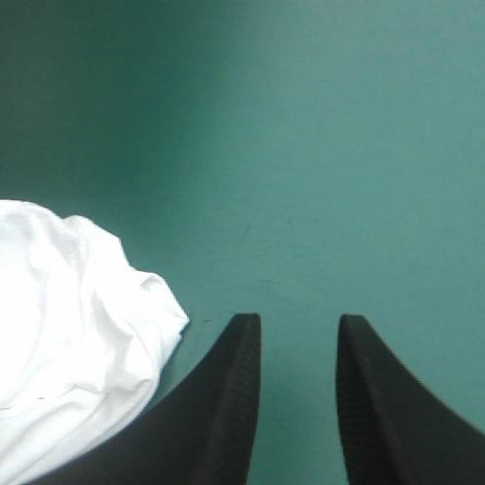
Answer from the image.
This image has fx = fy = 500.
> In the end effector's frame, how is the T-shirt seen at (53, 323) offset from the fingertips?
7.3 inches to the left; 5.5 inches down; 9.1 inches forward
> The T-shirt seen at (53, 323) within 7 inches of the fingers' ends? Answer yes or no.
No
